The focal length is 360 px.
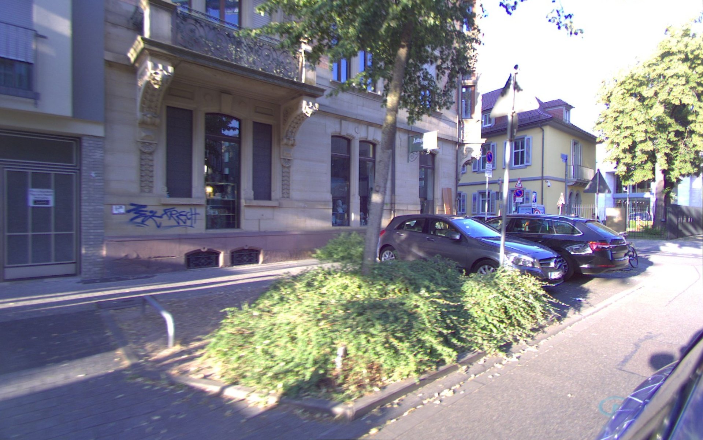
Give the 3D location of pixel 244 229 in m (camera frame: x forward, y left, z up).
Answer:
(9.67, 2.73, -0.35)

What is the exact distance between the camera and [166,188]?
27.7ft

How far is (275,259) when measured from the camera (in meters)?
10.2

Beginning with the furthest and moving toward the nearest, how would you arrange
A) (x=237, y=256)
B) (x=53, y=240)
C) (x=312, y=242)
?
1. (x=312, y=242)
2. (x=237, y=256)
3. (x=53, y=240)

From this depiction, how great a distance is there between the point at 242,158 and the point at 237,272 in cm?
300

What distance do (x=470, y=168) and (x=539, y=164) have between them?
20.4ft

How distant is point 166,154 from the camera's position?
8521 millimetres

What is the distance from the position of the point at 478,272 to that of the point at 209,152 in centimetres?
1109

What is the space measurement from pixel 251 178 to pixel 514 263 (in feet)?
22.1

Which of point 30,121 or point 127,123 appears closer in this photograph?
point 30,121

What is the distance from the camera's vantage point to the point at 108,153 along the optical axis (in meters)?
7.68

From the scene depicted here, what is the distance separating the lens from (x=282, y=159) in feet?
33.9

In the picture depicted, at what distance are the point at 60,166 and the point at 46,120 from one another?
0.98m

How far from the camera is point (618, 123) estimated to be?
23770 millimetres

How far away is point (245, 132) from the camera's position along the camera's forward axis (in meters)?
9.69

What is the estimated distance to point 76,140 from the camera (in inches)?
301

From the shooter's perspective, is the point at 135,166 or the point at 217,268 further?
the point at 217,268

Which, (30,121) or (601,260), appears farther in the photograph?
(601,260)

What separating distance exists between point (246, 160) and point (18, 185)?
15.3 feet

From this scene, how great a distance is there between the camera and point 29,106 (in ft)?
21.7

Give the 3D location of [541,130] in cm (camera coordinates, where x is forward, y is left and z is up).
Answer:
(2598, -1393, 587)

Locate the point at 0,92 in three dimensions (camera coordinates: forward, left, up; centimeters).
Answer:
(630, 601, 205)

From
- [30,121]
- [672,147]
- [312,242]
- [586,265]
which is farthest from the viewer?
[672,147]
